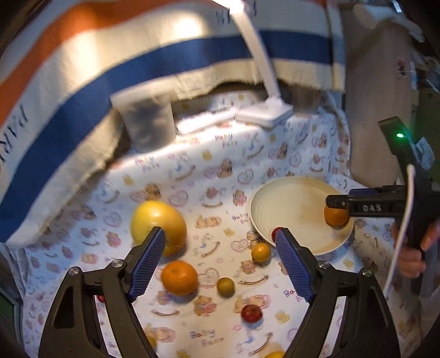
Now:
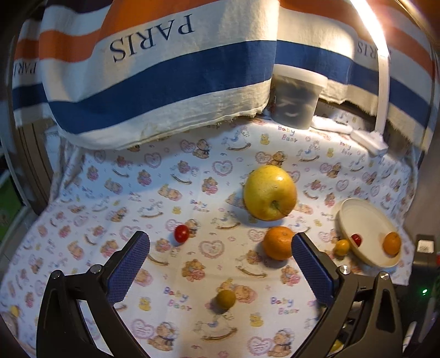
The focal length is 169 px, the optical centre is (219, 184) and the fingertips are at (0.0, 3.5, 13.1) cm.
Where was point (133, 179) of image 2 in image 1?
[61, 256]
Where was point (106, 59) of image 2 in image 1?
out of view
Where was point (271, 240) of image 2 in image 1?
[166, 282]
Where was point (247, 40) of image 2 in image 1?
[61, 102]
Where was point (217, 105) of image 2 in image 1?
[66, 178]
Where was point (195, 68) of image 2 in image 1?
[41, 153]
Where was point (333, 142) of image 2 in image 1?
[206, 142]
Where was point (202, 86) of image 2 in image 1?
[50, 167]
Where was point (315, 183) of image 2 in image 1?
[210, 192]
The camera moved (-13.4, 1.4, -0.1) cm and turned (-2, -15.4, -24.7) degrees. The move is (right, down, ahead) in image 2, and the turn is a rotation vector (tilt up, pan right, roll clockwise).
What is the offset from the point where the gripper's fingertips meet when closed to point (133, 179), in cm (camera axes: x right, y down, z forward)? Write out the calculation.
Match in image 1: (61, 256)
Lens distortion: too large to triangulate
Depth by eye: about 31.2 cm
Right of the camera: about -17.3 cm
Down from the camera: about -0.9 cm
From the fingertips = (right, down, depth) - fingertips = (-17.3, -0.9, 31.2) - (0.0, 3.5, 13.1) = (-17.3, -4.4, 18.1) cm
Would closing now pinch that exact spot? no
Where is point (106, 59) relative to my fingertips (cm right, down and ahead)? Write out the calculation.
Match in image 1: out of view, so can't triangulate
Depth by eye: about 14.7 cm
Right of the camera: about -15.6 cm
Down from the camera: about -17.3 cm
From the fingertips = (right, down, depth) - fingertips = (-15.6, -17.3, 14.7) - (0.0, 3.5, 13.1) = (-15.6, -20.8, 1.6) cm
Would closing now pinch that exact spot? no
